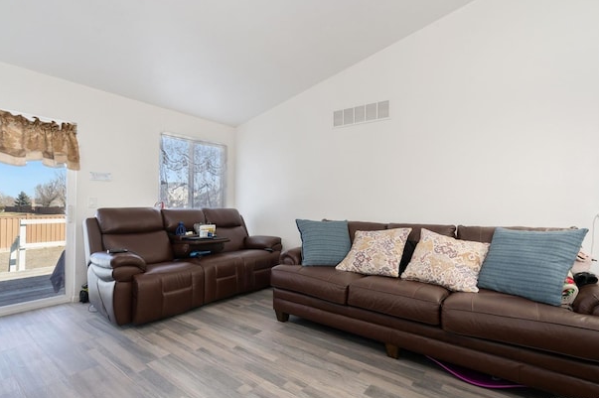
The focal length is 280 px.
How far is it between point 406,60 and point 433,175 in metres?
1.35

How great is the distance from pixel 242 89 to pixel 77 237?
271 centimetres

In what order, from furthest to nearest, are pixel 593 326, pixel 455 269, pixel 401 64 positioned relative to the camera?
pixel 401 64 → pixel 455 269 → pixel 593 326

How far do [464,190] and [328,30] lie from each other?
2150 mm

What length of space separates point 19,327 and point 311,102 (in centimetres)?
401

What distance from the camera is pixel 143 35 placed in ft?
8.62

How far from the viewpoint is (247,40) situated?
2.90m

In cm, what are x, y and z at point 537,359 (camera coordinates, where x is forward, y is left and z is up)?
(162, -136, -92)

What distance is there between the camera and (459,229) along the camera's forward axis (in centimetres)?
260

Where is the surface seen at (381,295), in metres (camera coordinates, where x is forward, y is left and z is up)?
(2.14, -0.62, -0.73)

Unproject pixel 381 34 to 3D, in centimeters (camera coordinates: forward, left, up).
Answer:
(310, -90, 180)

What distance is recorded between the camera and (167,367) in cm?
193

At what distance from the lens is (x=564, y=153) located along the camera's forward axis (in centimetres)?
245

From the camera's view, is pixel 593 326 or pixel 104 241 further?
pixel 104 241

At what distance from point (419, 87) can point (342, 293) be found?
2389 mm

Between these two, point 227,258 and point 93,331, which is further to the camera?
point 227,258

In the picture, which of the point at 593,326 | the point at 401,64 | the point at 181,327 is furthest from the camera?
the point at 401,64

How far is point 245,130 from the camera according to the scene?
4.87 meters

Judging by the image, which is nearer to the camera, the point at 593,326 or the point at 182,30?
the point at 593,326

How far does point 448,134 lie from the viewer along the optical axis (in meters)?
2.99

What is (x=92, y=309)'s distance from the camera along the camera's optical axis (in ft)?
9.77

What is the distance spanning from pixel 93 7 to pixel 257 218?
3.22 meters

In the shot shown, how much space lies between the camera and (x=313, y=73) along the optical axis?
3.67 metres
